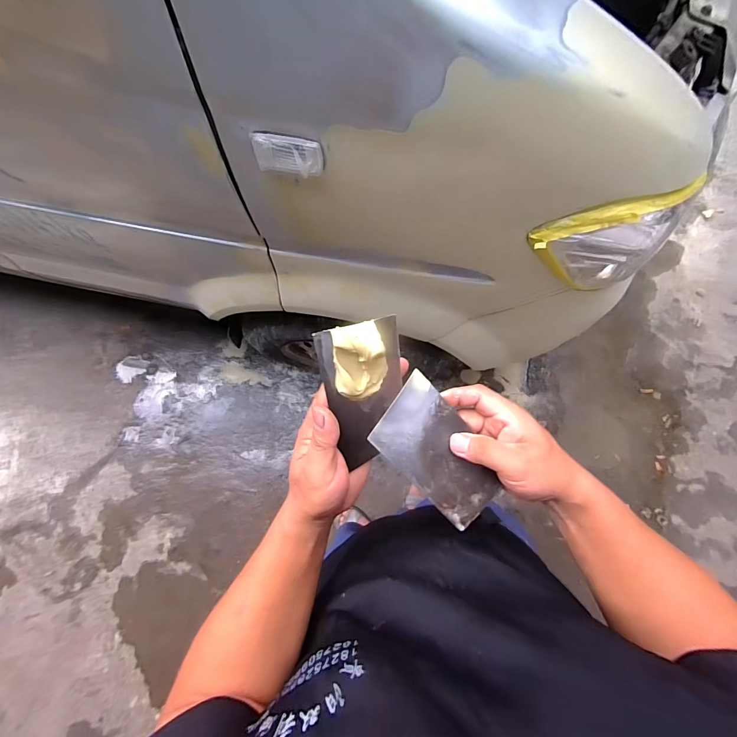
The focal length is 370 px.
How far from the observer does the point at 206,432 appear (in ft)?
4.66

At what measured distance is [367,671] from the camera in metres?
0.23

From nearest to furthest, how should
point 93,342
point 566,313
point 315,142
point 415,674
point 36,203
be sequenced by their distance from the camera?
point 415,674
point 315,142
point 36,203
point 566,313
point 93,342

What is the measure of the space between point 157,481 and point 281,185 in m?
1.37

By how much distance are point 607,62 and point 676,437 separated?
156.9 cm

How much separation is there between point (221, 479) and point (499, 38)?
58.55 inches

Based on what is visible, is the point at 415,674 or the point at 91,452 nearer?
the point at 415,674

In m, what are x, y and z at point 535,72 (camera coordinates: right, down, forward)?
(0.132, -0.235, 0.290)

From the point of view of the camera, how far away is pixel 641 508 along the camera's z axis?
1316mm

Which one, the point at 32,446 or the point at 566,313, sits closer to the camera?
the point at 566,313

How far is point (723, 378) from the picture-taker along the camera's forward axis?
4.630 feet

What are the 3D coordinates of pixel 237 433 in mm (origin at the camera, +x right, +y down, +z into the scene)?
(-524, 259, 1465)

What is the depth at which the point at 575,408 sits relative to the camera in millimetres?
1378

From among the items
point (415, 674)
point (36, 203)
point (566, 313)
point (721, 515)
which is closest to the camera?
point (415, 674)

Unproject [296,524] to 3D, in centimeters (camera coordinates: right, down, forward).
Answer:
(-5.9, 12.9, 30.2)

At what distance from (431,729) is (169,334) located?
1611mm

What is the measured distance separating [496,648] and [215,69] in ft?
1.66

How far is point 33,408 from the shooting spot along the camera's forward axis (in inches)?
56.17

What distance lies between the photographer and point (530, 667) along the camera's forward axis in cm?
22.4

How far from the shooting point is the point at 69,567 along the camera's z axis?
1.30 meters

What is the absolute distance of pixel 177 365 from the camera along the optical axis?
148.0 cm

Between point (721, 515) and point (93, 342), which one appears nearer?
point (721, 515)

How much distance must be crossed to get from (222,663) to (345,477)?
0.610 ft
